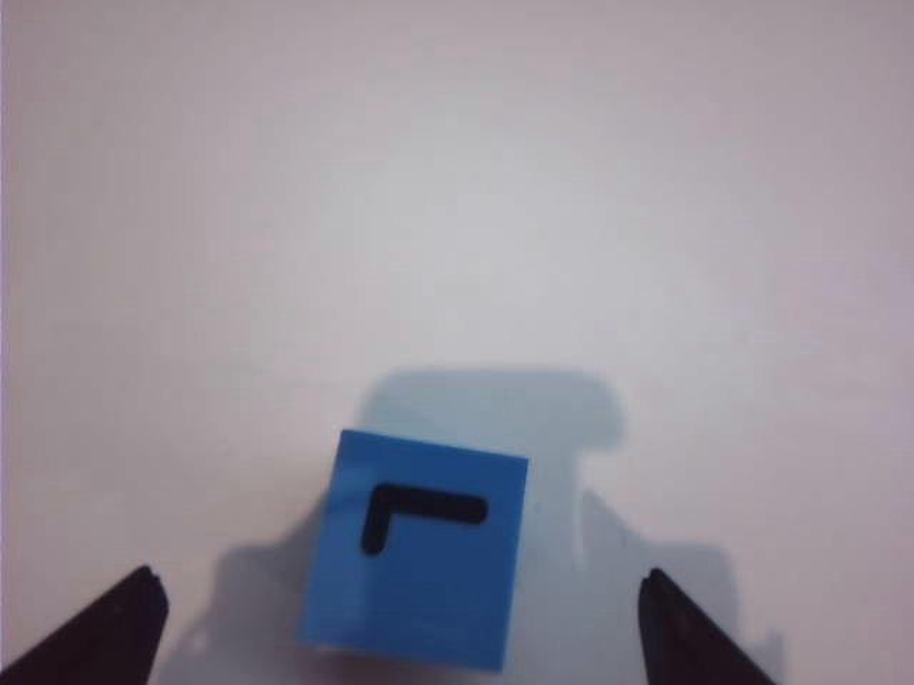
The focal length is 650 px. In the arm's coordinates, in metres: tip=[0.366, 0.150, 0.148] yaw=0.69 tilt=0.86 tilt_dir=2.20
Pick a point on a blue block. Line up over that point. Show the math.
Blue block: pixel (410, 581)
Going straight down, the gripper lands at: (410, 575)
Offset right in the picture ≈ -0.001 m
Offset up in the picture ≈ -0.001 m
Picture right, in the arm's axes = (cos(yaw), sin(yaw)) = (cos(0.69), sin(0.69)) = (0.771, 0.637)
Picture up, in the arm's axes = (-sin(yaw), cos(yaw)) = (-0.637, 0.771)
Move = offset right × picture right + offset up × picture up = -0.001 × (0.771, 0.637) + (-0.001) × (-0.637, 0.771) = (0.000, -0.001) m
New position = tip + move = (0.366, 0.150) + (0.000, -0.001) = (0.366, 0.149) m
Distance to move = √(0.000² + (-0.001)²) = 0.001 m
Lined up before the move (within 0.02 m)? 0.001 < 0.02, so yes
